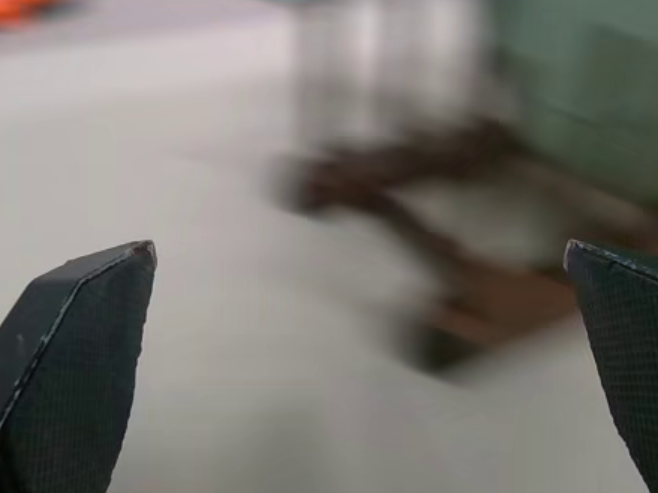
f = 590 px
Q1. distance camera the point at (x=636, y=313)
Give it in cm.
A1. 8.4 cm

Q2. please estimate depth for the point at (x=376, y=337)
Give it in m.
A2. 0.191 m

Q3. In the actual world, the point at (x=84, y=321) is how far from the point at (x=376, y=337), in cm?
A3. 12.8 cm

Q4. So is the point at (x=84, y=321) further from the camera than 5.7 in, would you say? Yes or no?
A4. No

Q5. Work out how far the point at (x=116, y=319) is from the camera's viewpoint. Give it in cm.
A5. 8.3 cm

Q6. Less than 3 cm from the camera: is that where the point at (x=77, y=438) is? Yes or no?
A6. No

